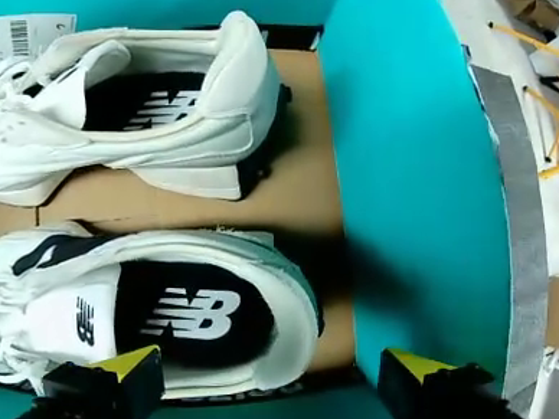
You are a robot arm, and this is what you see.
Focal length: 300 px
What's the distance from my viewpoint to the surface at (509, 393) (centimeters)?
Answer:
The surface at (509, 393) sits about 24cm away.
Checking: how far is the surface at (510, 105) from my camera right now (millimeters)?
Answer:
Close to 292mm.
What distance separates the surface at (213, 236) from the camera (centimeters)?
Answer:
It's 14cm away.
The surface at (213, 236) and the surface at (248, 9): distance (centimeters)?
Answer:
Approximately 16cm.
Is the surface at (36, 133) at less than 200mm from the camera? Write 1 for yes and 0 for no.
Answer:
1
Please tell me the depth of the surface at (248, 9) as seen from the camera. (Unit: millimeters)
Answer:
The camera is 183mm from the surface at (248, 9).
